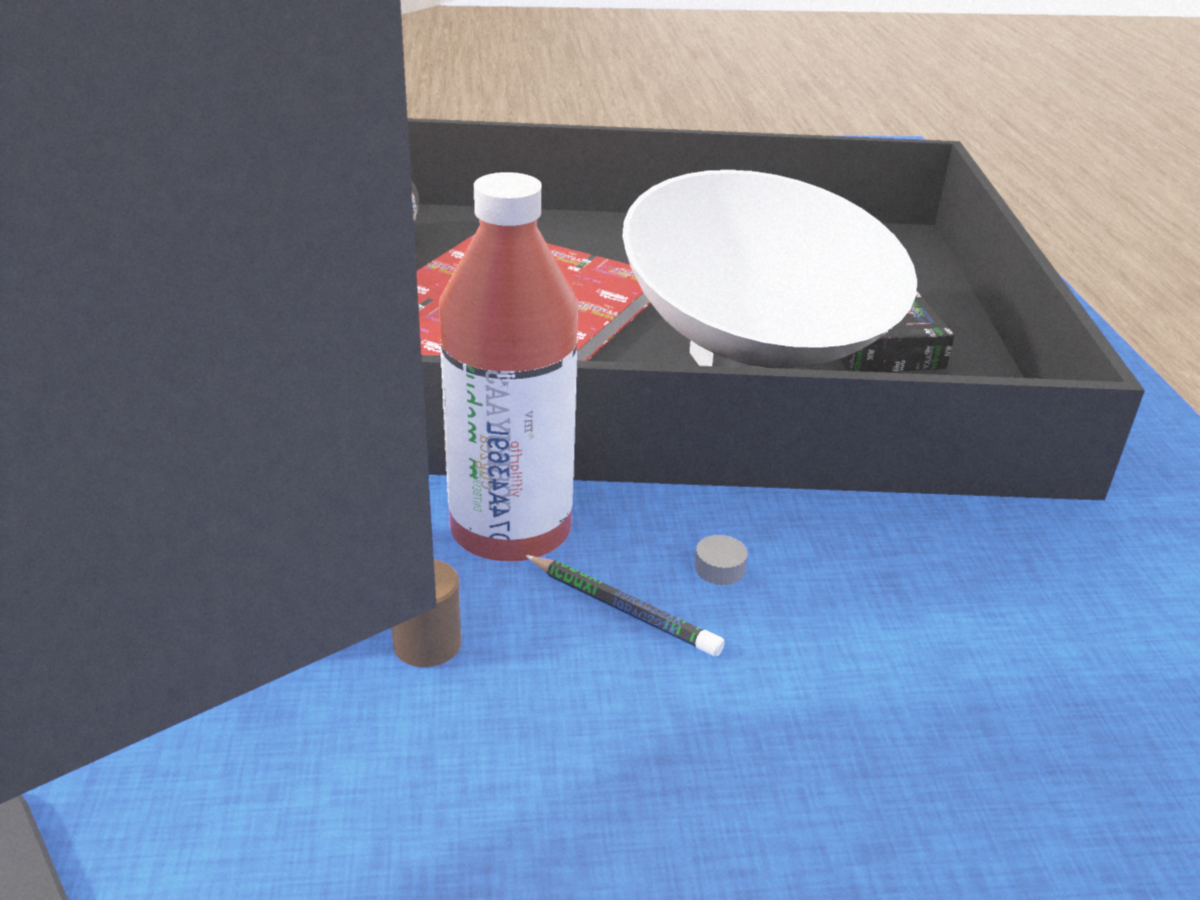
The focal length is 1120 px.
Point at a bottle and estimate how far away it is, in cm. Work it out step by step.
Position in the image: (509, 380)
Edges: (508, 173), (508, 561)
Size in the image = 561 - 173 = 388 px
Actual size ≈ 19.8 cm
Distance = focal length * actual size / size in the image = 1120 * 19.8 / 388 = 57.2 cm
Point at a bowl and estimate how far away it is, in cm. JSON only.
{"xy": [767, 267], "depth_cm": 76.2}
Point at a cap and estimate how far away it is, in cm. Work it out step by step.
Position in the image: (720, 560)
Edges: (695, 556), (746, 563)
Size in the image = sqrt((746 - 695)^2 + (563 - 556)^2) = 51 px
Actual size ≈ 2.6 cm
Distance = focal length * actual size / size in the image = 1120 * 2.6 / 51 = 57.1 cm
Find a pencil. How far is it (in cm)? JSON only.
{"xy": [631, 606], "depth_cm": 55.1}
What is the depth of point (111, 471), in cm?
32.7
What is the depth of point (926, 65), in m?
4.351
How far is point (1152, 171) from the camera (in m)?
3.459
